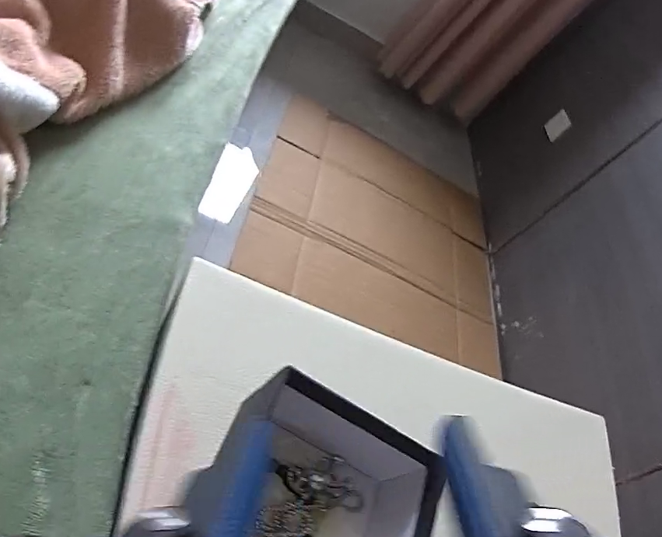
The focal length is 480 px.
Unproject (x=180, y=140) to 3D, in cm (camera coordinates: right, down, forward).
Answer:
(-11.5, -9.9, 34.4)

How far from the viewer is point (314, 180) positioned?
3.646ft

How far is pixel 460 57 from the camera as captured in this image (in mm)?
1425

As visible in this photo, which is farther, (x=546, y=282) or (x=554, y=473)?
(x=546, y=282)

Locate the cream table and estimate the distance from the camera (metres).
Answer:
[348, 339], 0.321 metres

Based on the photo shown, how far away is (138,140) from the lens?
318 mm

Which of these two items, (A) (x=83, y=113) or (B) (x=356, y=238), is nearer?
(A) (x=83, y=113)

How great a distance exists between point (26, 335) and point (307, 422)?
156 millimetres

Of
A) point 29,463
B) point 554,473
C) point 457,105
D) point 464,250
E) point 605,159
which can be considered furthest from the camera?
point 457,105

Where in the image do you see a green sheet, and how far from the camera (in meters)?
[21, 308], 0.214 meters

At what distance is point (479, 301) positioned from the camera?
1187 mm

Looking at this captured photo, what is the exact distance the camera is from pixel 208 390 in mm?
249

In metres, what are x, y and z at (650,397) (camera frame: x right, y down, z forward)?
(0.570, 0.222, 0.694)

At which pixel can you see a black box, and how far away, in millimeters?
(345, 519), 243 millimeters

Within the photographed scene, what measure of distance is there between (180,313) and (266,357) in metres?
0.06

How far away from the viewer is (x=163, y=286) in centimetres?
27.5

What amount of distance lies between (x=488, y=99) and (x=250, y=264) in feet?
3.83

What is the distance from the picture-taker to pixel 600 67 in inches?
45.70

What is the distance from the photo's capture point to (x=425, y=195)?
1327 millimetres

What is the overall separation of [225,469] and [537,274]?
3.781 ft
